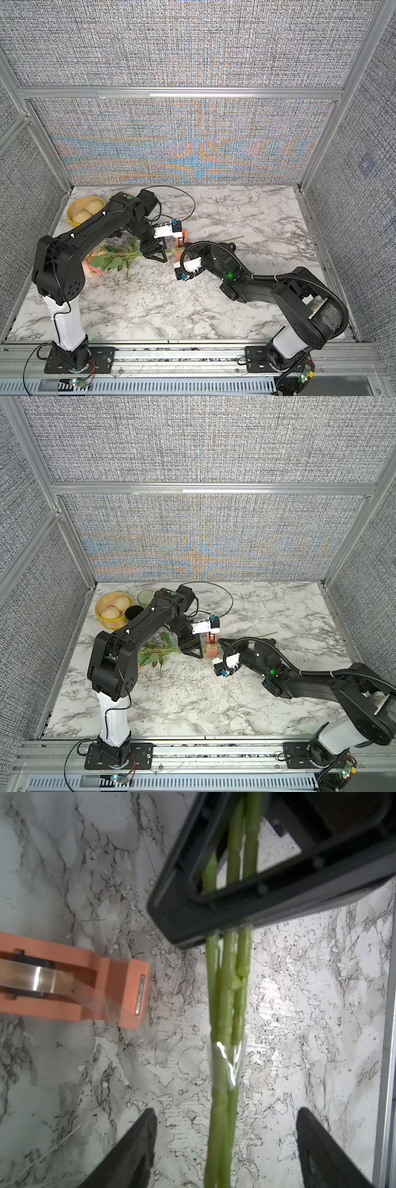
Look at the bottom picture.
Calculate the gripper-frame translation, excluding approach, that aligns the gripper with the dispenser near (35, 977). Report lengths in centimetres. -> left 10.5 cm and up 4.0 cm
Would a 10 cm advance of the TCP along its approach vector fall short of the dispenser near (35, 977)? Write 1 for yes and 0 for no. -> 0
